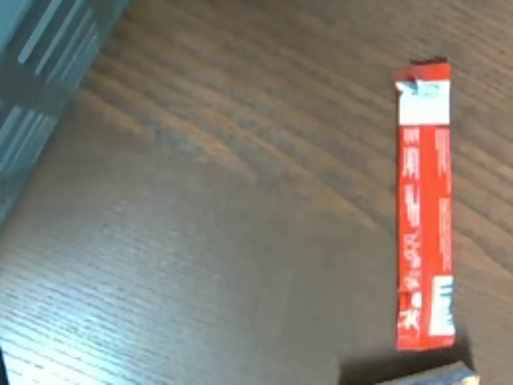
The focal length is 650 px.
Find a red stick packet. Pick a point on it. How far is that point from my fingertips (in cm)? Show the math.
Where the fingertips would meet: at (290, 367), depth ~ 9.5 cm
Red stick packet: at (426, 326), depth ~ 35.1 cm
Ahead = object depth - fingertip depth = 35.1 - 9.5 = 25.6 cm
Right of the fingertips ~ 7.1 cm
Down from the fingertips ~ 6.8 cm
Distance = sqrt(ahead**2 + right**2 + down**2) = sqrt(25.6**2 + 7.1**2 + 6.8**2) = 27.4 cm
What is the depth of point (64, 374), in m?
0.326
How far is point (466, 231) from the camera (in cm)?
36.7
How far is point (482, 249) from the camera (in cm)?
36.8
